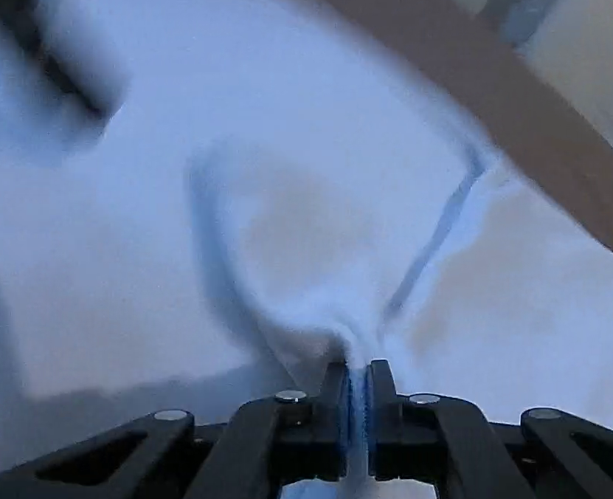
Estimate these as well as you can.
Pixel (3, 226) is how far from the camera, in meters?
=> Approximately 0.18 meters.
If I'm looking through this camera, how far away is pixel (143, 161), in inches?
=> It's about 9 inches away.
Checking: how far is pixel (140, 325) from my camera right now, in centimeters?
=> Depth: 18 centimeters.
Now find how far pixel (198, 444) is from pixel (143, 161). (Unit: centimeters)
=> I'd say 16 centimeters.
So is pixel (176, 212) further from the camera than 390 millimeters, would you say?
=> No.
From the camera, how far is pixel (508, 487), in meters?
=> Close to 0.07 meters.
